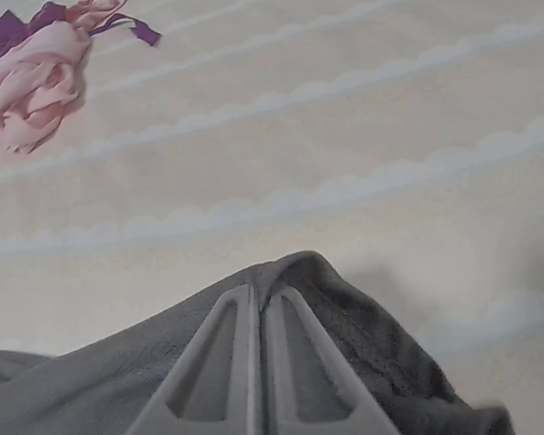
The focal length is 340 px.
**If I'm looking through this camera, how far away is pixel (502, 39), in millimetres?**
Around 181 millimetres

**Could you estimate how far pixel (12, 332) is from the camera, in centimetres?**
Around 18.7 centimetres

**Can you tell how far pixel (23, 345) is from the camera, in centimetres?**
Around 18.1 centimetres

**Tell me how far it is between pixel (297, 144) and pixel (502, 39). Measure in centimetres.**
Around 15.7 centimetres

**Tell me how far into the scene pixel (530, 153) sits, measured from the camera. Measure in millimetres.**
Around 149 millimetres

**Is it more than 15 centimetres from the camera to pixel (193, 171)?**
Yep

